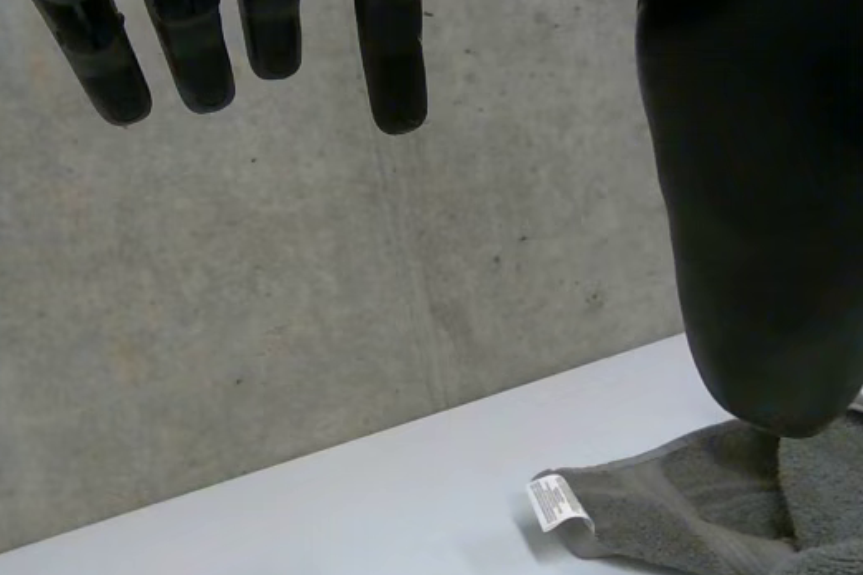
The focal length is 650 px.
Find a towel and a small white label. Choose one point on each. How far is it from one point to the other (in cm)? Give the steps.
Towel: pixel (814, 522), depth ~ 35.8 cm
Small white label: pixel (552, 497), depth ~ 44.9 cm
Offset in the image plane ~ 12.5 cm
Depth offset = 44.9 - 35.8 = 9.1 cm
Distance = sqrt(offset in the image plane**2 + depth offset**2) = sqrt(12.5**2 + 9.1**2) = 15.5 cm
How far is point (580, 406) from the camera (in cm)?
68.2
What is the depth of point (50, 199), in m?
0.608
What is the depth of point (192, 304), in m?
0.654
